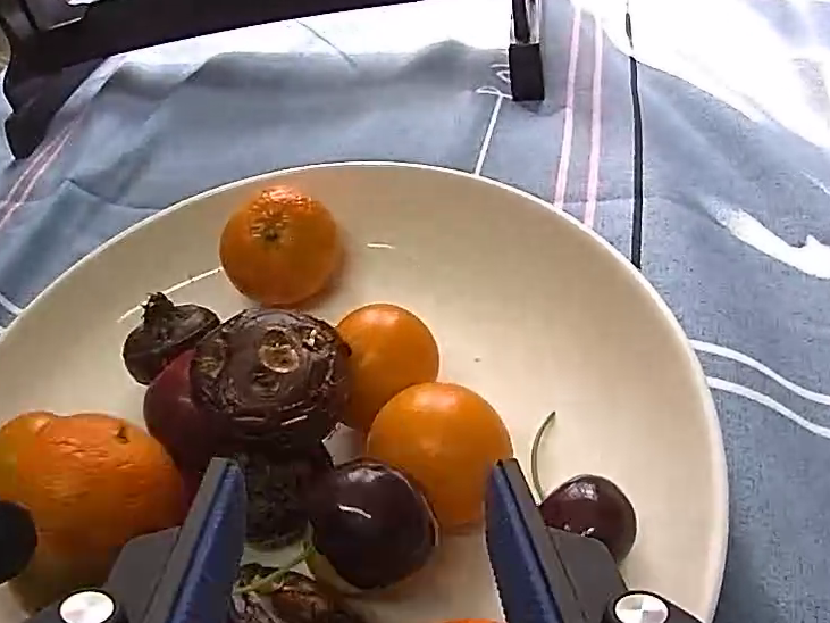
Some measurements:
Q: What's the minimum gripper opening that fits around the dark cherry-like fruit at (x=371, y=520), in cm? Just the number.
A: 2.8
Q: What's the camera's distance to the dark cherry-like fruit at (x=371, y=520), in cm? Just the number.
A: 14.8
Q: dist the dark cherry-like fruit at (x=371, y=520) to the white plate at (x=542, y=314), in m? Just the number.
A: 0.100
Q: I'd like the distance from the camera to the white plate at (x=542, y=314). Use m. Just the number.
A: 0.219
